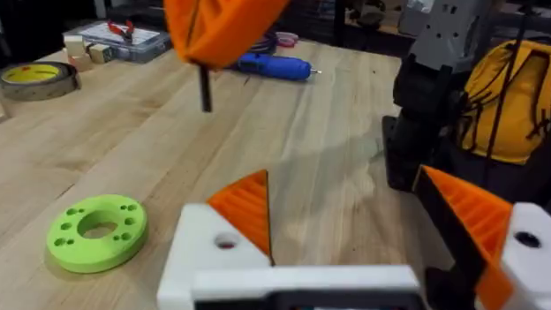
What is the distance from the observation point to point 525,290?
118 mm

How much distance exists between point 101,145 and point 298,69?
0.400 metres

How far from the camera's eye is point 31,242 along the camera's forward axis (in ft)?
1.022

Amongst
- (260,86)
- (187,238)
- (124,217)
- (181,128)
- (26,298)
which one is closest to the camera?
(187,238)

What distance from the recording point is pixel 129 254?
30.4cm

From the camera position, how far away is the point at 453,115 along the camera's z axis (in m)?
0.427

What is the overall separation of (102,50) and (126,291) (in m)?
0.546

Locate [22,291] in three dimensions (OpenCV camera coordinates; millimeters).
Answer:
(-217, 118, 272)

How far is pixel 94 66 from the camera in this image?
2.138 feet

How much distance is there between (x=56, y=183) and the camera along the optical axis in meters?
0.379

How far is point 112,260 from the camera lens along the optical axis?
29.1 cm

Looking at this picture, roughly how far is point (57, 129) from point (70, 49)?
220mm

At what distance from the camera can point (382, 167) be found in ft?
1.568

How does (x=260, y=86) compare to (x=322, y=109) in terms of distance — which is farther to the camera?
(x=260, y=86)

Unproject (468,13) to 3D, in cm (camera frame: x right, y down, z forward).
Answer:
(21.1, -15.5, 35.7)

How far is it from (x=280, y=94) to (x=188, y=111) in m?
0.190

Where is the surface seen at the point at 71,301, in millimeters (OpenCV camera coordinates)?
(-174, 125, 270)

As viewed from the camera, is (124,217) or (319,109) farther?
(319,109)

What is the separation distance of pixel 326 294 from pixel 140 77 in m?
0.636

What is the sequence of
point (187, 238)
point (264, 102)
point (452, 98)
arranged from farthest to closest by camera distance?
point (264, 102) → point (452, 98) → point (187, 238)

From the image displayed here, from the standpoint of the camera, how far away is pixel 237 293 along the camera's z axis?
10.0 centimetres

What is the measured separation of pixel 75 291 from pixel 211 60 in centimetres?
25.9

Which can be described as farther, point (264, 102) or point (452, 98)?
point (264, 102)
